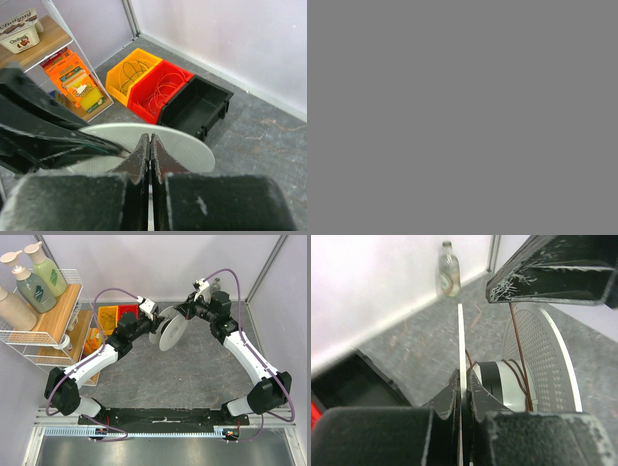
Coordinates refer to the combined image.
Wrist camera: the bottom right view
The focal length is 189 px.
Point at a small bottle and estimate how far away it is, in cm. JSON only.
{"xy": [448, 268], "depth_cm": 58.7}
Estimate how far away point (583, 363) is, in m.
0.524
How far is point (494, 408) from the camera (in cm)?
7.7
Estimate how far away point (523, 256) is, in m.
0.121
